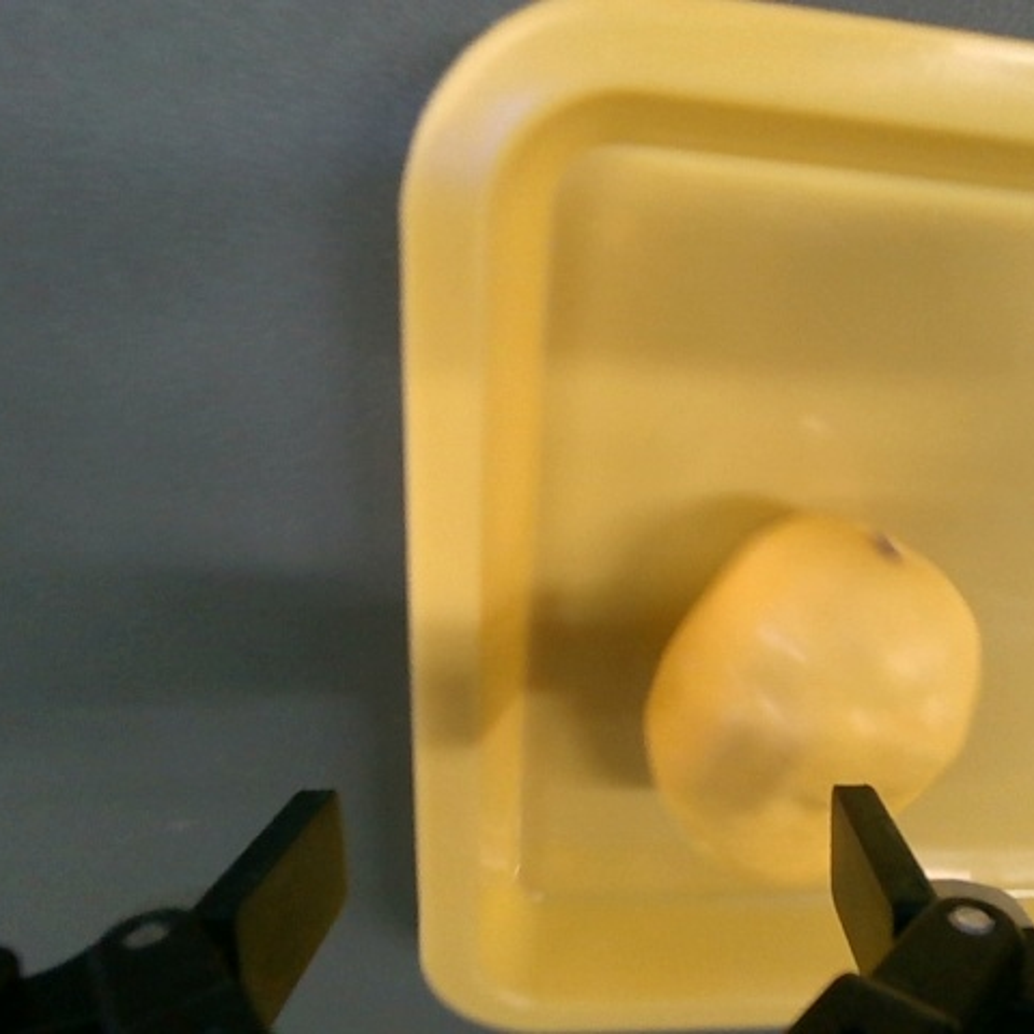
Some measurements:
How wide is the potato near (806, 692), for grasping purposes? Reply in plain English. The width of the potato near (806, 692) is 3.3 inches.
